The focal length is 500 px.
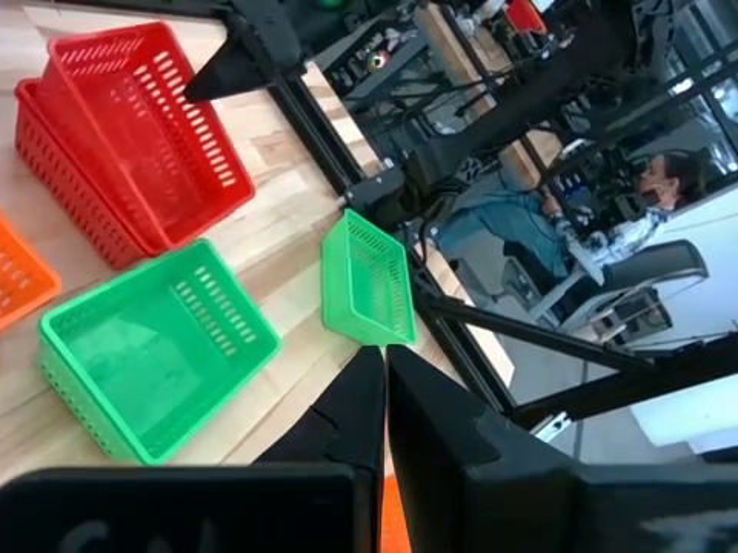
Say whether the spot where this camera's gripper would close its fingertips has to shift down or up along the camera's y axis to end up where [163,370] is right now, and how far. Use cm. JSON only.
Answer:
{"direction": "down", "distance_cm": 5.6}

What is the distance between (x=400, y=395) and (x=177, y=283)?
14.97 inches

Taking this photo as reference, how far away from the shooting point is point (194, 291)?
0.427 meters

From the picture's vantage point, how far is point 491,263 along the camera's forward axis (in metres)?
2.483

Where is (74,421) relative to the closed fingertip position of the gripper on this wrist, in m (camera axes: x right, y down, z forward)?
(-0.203, 0.079, 0.213)

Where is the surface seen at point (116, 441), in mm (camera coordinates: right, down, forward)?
(-160, 105, 303)

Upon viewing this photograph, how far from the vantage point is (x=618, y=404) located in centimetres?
69.1

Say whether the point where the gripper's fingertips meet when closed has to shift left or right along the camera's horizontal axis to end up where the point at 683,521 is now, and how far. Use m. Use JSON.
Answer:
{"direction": "right", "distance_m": 0.020}

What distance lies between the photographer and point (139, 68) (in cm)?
41.8

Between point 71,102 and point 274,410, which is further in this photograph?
point 274,410

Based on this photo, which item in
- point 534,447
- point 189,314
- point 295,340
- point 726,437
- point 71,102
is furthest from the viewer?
point 726,437

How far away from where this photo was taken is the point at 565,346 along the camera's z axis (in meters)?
0.697

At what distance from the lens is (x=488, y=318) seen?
0.726 meters

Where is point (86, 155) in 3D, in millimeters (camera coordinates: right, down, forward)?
(-205, -88, 348)

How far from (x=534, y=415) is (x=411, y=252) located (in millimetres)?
304

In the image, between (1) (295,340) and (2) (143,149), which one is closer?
(2) (143,149)

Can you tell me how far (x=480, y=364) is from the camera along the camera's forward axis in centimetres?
80.1

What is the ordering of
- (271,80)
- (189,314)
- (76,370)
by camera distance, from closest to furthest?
(76,370)
(271,80)
(189,314)

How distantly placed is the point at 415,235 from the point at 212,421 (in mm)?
461

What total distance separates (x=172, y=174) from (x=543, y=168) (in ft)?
6.094

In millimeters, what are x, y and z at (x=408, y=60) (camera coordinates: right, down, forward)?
(162, -912, 2122)

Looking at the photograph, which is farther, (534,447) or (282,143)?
(282,143)

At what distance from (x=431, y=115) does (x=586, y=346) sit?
260.9 centimetres

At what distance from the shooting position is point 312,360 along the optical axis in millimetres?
535

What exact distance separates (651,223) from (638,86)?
1.772 metres

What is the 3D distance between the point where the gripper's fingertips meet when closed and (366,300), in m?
0.544

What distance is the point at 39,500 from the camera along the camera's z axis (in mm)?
34
